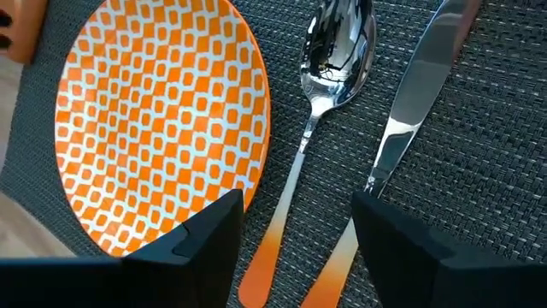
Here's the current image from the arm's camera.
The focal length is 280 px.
Tell me if the knife at (402, 120) is on the right or left side of the gripper as shown in the photo.

right

To withdraw sideways from the spoon at (315, 112), should the gripper move to the left or to the right?

left

Is a 1.1 in forward movement of the gripper going to overshoot the knife at (402, 120) with the fingertips? (yes/no)

no

